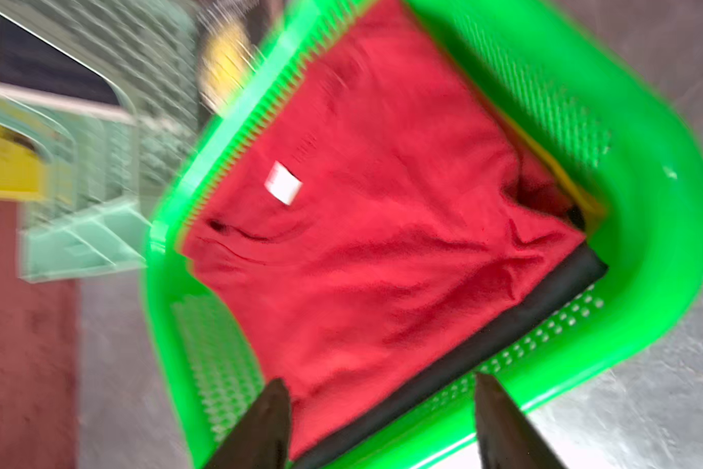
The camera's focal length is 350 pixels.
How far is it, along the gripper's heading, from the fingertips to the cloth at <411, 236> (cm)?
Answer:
Still 14.5 cm.
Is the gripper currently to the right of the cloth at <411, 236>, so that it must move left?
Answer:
No.
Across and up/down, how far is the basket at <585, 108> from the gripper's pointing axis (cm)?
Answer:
Move the gripper 9.6 cm right and 5.3 cm up.
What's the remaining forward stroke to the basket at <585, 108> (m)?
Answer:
About 0.100 m, forward only.
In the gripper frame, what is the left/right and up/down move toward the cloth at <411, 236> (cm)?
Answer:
Aligning the claw with the cloth at <411, 236> in the tool frame takes 2.3 cm right and 4.0 cm down.
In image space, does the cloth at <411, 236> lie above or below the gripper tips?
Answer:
The cloth at <411, 236> appears above the gripper tips in the picture.
